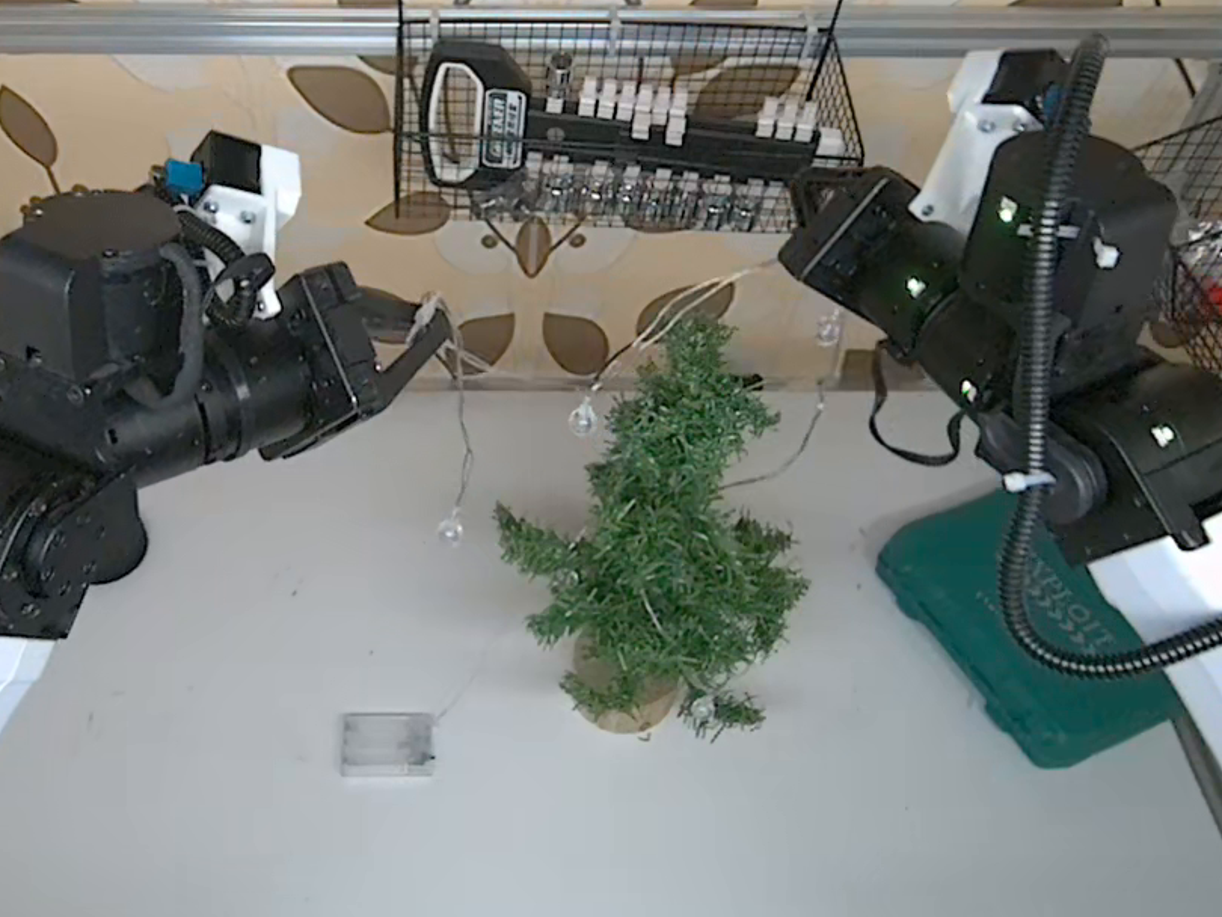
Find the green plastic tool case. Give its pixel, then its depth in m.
(937, 591), 1.014 m
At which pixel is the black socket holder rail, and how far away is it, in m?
(483, 118), 0.861 m
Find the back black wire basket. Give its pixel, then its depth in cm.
(525, 100), 84.3 cm
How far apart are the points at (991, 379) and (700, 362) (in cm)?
23.5
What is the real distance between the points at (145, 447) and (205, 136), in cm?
16.1
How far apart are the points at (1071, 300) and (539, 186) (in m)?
0.525
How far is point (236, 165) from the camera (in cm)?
52.3
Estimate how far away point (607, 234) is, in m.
1.136
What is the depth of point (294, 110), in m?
1.013
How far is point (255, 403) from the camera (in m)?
0.479
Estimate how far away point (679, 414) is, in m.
0.689
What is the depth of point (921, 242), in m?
0.540
